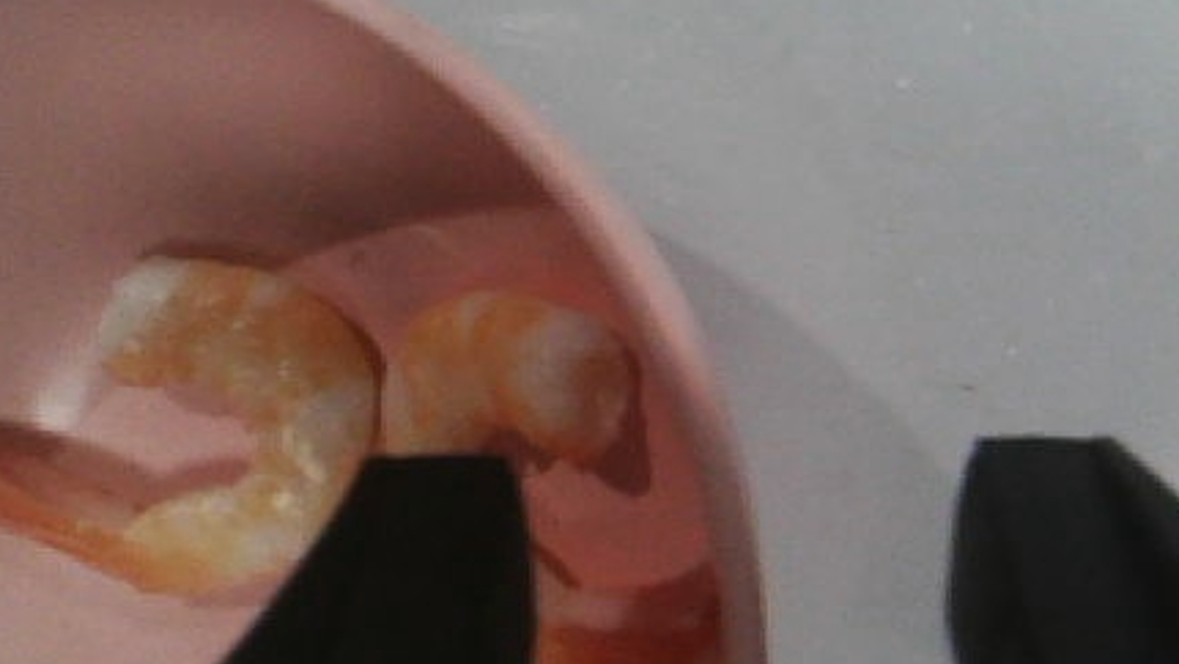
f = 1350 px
The depth of the shrimp at (492,363) is 0.16 m.
